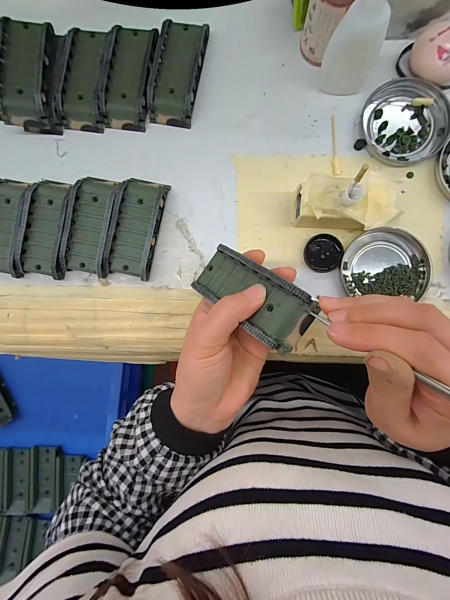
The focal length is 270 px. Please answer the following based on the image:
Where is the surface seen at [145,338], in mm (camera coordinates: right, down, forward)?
(-79, 38, 262)

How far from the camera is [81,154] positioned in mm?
283

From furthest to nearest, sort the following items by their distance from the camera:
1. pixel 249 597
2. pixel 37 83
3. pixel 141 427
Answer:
pixel 37 83, pixel 141 427, pixel 249 597

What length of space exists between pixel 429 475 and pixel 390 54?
36.3 cm

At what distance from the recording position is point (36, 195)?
265mm

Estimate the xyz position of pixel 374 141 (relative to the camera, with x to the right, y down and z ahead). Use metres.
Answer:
(0.144, -0.153, 0.257)

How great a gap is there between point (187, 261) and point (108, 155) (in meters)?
0.145

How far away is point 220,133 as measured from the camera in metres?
0.270

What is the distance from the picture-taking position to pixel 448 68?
238mm

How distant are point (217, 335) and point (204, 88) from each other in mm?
257

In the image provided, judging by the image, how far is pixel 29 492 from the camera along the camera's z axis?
1.427 ft

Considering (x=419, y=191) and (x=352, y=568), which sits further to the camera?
(x=419, y=191)

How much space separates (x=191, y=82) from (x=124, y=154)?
0.096m

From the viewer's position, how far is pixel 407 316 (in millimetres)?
139

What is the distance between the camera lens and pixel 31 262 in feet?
0.881

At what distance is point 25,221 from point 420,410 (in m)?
0.356

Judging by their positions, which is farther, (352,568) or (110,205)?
(110,205)

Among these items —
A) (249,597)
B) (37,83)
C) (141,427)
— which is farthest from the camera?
(37,83)

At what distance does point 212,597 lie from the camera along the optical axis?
4.98 inches

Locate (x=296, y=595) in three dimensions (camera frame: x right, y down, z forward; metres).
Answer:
(0.035, 0.147, 0.132)

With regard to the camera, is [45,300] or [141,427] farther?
[45,300]

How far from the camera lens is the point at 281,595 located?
0.431ft

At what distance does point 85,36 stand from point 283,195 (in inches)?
10.15
